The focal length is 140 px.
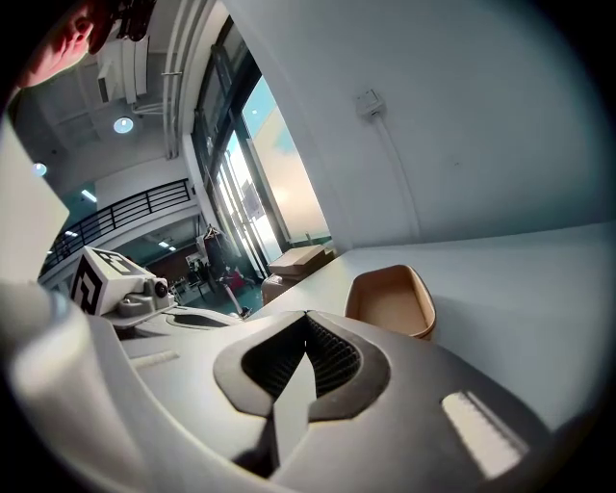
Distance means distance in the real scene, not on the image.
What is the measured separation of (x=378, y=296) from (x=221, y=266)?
298.0cm

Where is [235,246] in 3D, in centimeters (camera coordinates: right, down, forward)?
(-154.8, 7.3, 289.4)

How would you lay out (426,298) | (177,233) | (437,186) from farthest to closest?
(177,233) > (437,186) > (426,298)

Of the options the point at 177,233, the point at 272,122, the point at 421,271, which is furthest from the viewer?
the point at 177,233

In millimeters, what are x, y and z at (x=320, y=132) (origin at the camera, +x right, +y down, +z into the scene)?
(54, -468, 523)

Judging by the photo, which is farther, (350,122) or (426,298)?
(350,122)

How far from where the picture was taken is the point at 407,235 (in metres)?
0.458

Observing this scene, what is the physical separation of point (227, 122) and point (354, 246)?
2.203 metres

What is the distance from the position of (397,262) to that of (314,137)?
0.594 meters

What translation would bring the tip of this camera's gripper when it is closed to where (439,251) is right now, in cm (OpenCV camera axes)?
(36.1, -3.1, 20.6)

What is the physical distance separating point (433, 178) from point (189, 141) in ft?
17.115

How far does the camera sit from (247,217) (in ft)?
6.668

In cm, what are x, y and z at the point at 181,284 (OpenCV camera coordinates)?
(-385.5, 124.9, 350.0)

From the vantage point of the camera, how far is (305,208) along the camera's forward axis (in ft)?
3.989

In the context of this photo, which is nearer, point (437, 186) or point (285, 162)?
point (437, 186)

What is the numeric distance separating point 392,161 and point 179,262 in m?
5.370

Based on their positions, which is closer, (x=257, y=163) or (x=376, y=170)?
(x=376, y=170)

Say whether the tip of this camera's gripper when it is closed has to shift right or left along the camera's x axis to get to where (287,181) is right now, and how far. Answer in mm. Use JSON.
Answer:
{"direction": "left", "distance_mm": 181}

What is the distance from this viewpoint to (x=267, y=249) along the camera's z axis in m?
2.024

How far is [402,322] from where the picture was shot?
18.2 centimetres

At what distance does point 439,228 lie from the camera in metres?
0.369

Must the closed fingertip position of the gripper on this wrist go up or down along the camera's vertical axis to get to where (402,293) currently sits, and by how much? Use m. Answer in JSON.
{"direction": "down", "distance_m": 0.041}

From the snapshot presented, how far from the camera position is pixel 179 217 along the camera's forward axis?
11.211 feet

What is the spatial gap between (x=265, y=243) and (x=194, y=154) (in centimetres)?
360.2

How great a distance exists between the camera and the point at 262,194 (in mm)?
1503

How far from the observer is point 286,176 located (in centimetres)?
122.6

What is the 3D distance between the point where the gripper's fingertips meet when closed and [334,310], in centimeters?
21.5
